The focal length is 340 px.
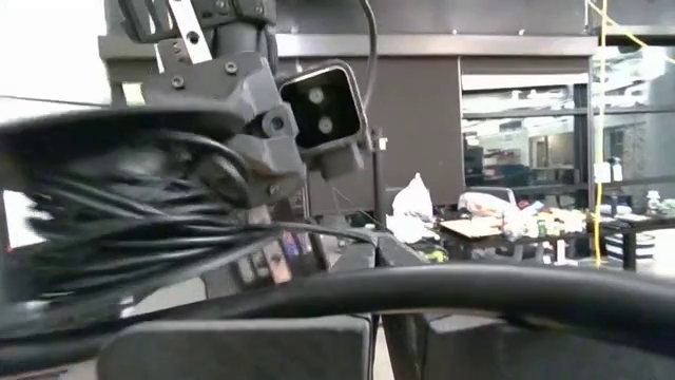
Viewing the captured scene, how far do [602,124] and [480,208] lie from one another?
94.25 inches

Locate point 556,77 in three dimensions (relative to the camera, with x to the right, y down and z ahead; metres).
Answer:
(2.206, -1.179, 3.515)

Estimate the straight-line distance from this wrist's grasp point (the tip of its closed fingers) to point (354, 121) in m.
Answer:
0.112

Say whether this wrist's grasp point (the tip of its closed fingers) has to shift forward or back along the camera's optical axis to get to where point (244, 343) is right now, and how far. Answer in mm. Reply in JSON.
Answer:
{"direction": "back", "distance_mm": 73}

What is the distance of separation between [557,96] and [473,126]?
38.85 inches

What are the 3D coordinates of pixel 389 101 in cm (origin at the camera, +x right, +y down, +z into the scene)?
(43.2, -84.3, 322.7)

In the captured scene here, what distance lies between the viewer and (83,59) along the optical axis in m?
2.722

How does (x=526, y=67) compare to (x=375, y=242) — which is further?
(x=526, y=67)

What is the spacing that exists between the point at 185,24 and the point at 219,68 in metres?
0.034

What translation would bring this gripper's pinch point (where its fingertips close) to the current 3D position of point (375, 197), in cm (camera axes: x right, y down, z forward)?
(11.4, 0.8, 122.4)

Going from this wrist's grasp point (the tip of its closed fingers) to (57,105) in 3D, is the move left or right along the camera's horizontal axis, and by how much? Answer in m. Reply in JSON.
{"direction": "left", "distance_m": 1.962}

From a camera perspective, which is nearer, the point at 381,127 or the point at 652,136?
the point at 381,127

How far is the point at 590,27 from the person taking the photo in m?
3.456

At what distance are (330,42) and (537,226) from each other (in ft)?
7.586

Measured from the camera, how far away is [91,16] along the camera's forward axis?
2.821 m

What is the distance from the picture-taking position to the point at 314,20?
3.117 m

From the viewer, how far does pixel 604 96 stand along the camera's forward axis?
363.8cm

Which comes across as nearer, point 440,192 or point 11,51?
point 11,51

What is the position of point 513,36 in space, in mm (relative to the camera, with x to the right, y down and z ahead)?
(1667, -1525, 3338)

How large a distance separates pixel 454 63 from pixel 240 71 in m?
3.510

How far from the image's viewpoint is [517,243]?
1.982 m

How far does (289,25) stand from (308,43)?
0.766ft

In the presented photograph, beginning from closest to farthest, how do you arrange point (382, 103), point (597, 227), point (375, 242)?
point (375, 242), point (597, 227), point (382, 103)

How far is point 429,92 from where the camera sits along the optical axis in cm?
326.3

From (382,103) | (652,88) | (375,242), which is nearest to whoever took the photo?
(375,242)

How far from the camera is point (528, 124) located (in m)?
3.602

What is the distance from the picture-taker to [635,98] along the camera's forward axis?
3665mm
